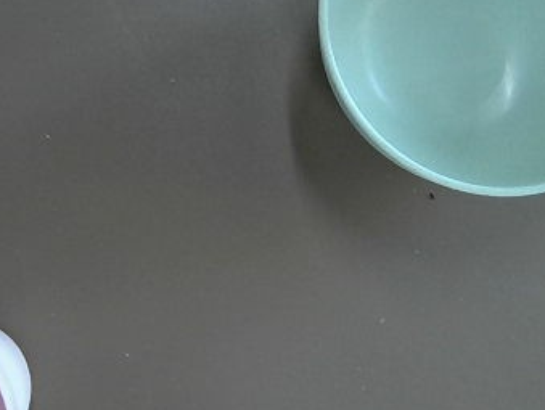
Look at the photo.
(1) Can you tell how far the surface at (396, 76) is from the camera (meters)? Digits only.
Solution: 0.328
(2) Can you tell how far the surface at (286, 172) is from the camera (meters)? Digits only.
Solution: 0.326
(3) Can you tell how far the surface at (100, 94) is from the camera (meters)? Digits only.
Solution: 0.317
